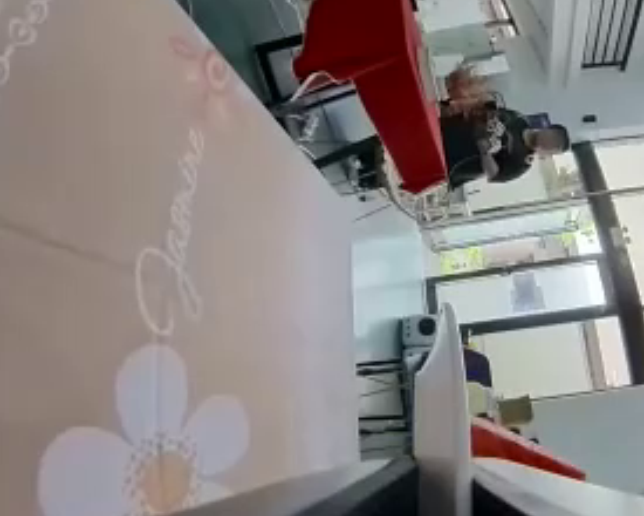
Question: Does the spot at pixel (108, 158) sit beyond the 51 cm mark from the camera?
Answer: No.

